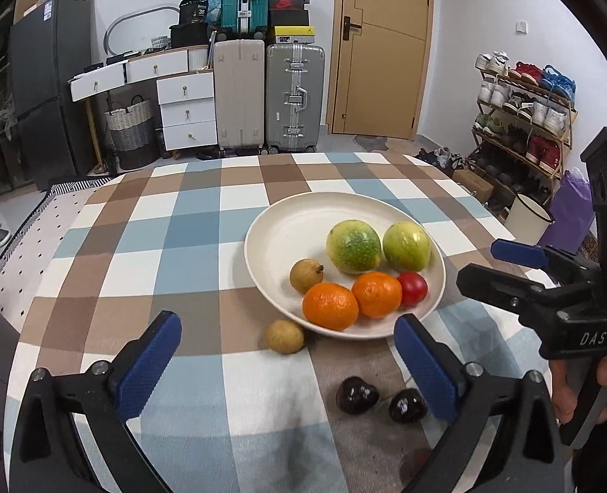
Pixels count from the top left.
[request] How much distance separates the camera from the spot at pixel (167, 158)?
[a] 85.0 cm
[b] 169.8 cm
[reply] [b]
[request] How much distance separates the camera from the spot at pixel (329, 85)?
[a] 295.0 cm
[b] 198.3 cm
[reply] [b]
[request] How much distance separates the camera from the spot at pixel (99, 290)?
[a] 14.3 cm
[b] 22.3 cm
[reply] [b]
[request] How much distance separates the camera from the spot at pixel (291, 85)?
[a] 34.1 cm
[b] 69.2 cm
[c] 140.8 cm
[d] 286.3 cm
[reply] [c]
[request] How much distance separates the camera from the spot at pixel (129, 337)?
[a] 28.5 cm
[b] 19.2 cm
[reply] [b]
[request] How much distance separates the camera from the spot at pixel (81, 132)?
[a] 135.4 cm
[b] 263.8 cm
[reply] [a]
